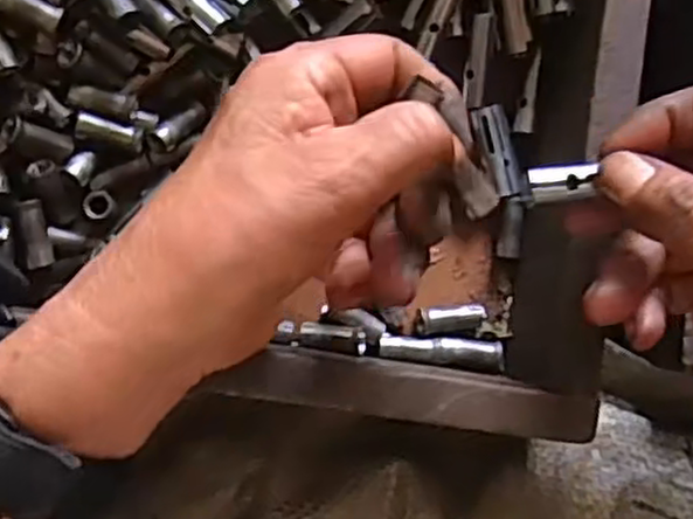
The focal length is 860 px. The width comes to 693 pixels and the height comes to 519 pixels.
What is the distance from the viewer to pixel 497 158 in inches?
13.53

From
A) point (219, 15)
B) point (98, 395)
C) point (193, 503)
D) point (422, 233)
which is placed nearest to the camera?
point (98, 395)

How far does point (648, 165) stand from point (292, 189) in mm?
112

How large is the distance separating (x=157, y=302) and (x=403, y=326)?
15.0 cm

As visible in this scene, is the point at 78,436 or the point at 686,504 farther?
the point at 686,504

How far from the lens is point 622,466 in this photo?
1.126ft

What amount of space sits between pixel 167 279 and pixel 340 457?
6.28 inches

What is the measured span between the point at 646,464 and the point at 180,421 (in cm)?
18.2

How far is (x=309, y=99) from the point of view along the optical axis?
0.24 meters

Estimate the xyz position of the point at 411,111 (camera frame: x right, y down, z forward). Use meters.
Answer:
(0.017, -0.039, 0.222)

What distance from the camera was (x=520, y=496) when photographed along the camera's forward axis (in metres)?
0.34

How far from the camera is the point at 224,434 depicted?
1.114 feet

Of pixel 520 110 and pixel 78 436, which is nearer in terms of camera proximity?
pixel 78 436

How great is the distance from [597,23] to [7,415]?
234mm

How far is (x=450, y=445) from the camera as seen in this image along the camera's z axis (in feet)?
1.16

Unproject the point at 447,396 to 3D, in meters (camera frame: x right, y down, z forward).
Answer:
(0.034, 0.046, 0.293)

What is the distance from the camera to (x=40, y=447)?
21.3 centimetres

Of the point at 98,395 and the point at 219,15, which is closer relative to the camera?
the point at 98,395

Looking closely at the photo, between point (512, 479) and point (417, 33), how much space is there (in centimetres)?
18.1

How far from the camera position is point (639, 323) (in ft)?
0.91

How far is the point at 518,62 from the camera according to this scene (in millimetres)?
344

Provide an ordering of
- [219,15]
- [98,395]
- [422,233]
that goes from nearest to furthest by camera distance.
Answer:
[98,395]
[422,233]
[219,15]

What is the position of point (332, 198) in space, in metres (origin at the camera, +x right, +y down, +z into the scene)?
(-0.004, -0.015, 0.214)
